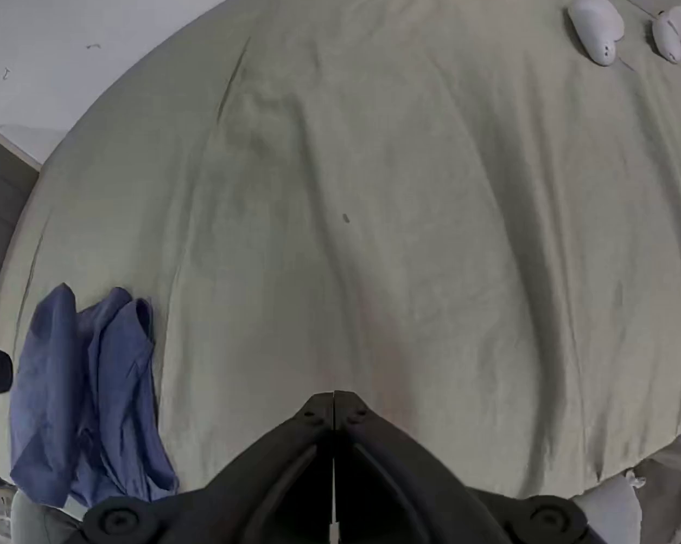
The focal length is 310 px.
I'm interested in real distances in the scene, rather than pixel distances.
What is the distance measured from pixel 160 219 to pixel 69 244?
24.3cm

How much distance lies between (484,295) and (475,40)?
0.236 metres

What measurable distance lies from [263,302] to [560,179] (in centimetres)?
18.8

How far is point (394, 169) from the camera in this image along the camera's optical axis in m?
0.180

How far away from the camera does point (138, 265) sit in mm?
236

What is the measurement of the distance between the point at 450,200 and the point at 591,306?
9.3 cm

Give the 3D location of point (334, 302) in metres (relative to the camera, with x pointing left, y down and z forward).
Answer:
(0.003, 0.016, 0.161)

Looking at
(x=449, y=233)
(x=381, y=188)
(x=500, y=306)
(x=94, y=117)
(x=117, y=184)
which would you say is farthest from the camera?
(x=94, y=117)

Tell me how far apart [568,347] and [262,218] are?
191 mm

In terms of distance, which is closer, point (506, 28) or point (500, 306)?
point (500, 306)

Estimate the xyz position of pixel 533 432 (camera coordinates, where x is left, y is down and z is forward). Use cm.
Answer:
(-8.5, 7.0, 10.7)

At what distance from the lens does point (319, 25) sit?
303mm

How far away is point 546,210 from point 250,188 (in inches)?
7.62

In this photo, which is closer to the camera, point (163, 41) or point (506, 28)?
point (506, 28)

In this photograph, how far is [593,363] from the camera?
10.7 cm

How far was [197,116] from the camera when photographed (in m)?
0.302

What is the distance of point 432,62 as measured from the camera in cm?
21.1

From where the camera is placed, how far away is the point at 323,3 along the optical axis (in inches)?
13.48

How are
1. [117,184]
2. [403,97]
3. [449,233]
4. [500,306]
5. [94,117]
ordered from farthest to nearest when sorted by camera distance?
[94,117], [117,184], [403,97], [449,233], [500,306]

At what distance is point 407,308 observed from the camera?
0.481 feet

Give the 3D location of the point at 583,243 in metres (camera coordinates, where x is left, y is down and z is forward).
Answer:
(-0.125, -0.015, 0.127)

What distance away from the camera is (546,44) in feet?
0.616
